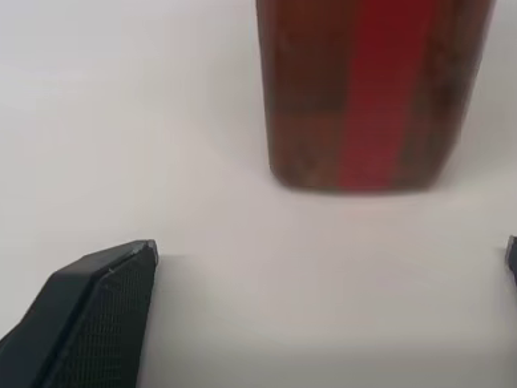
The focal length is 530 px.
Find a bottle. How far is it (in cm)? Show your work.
Location: (383, 36)
Endpoints: (259, 40), (484, 40)
Size in the image = 484 - 259 = 225 px
Actual size ~ 4.0 cm
Distance = focal length * actual size / size in the image = 530 * 4.0 / 225 = 9.4 cm
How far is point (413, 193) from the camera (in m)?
0.12
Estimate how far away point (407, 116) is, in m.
0.10
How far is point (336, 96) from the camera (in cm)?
9.8
